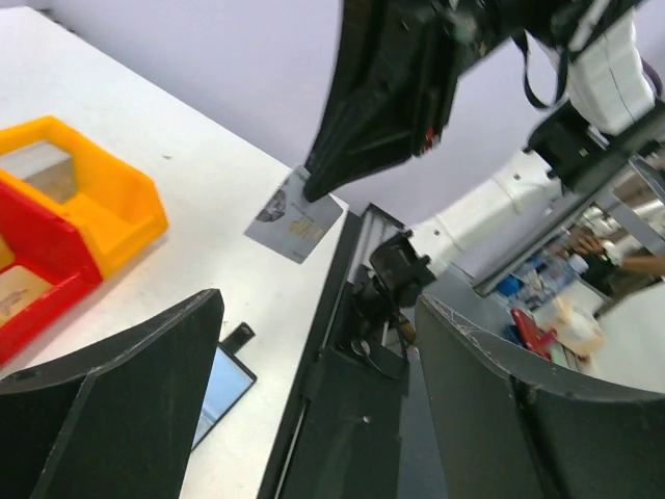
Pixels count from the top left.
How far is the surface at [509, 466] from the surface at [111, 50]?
Around 98.1 centimetres.

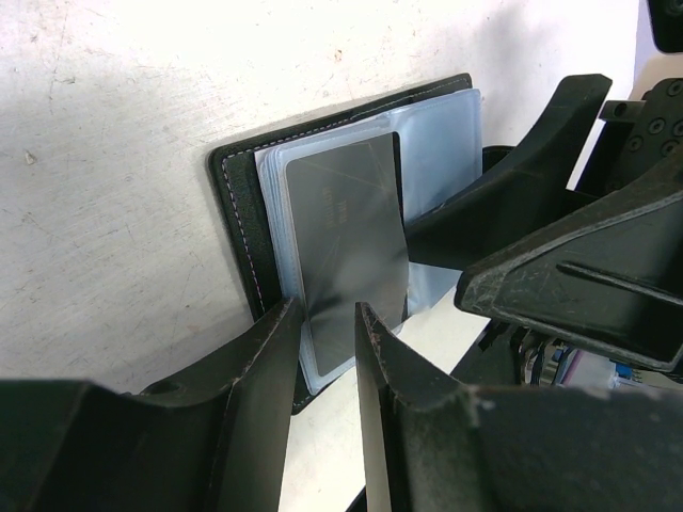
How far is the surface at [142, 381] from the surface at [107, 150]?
Around 6.4 centimetres.

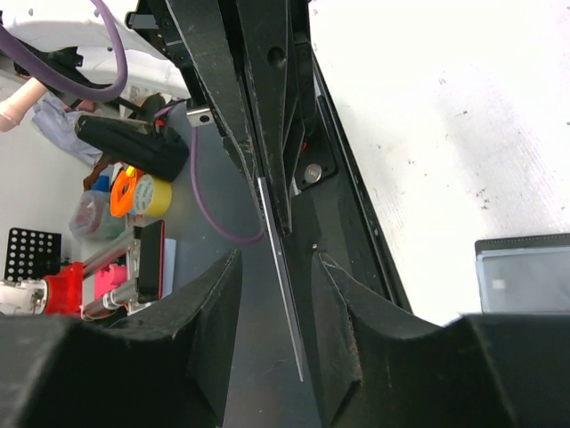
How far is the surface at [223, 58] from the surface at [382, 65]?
Around 39.2 centimetres.

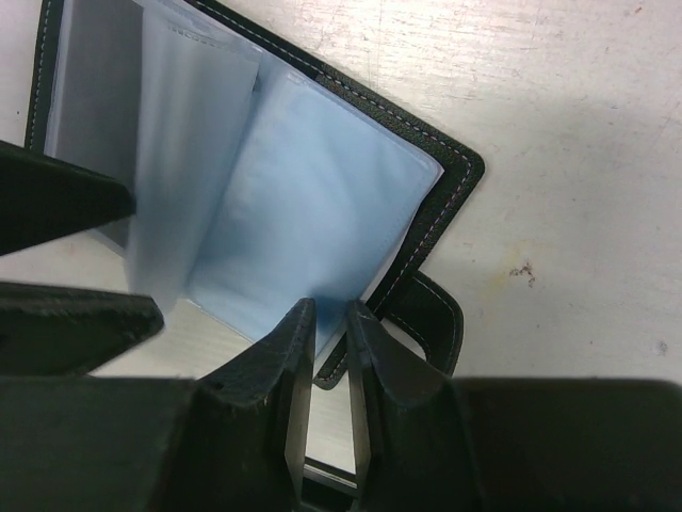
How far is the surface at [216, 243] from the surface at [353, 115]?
Around 6.9 centimetres.

